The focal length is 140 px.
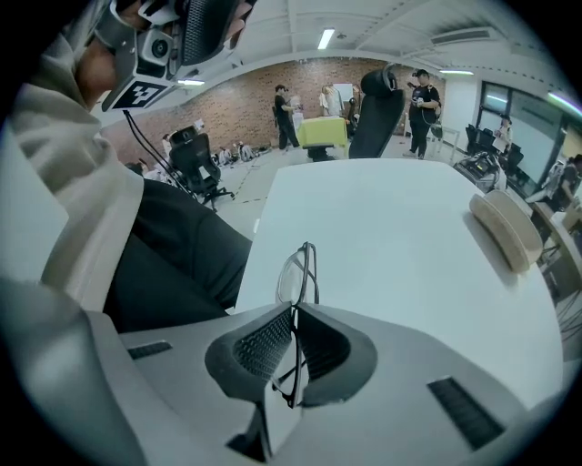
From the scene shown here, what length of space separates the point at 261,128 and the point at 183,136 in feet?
9.931

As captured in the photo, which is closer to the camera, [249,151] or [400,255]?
[400,255]

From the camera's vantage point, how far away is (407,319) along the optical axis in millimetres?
106

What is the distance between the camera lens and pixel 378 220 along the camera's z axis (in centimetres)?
19.9

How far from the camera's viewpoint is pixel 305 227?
216 millimetres

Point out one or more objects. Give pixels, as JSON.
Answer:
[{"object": "glasses", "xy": [300, 268]}]

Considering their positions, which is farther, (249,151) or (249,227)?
(249,151)

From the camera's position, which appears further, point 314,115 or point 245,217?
point 314,115

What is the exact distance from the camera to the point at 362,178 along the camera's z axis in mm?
287

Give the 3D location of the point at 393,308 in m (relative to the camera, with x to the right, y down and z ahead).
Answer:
(0.104, 0.076, 0.118)

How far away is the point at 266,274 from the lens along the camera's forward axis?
0.571ft

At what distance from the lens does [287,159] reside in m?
2.688

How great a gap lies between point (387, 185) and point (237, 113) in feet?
15.542

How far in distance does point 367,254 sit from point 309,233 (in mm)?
88

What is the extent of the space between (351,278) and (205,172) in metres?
2.105

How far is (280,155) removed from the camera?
9.812 ft

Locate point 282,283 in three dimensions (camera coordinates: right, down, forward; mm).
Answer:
(-16, 58, 163)

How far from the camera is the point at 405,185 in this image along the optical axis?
0.821 feet
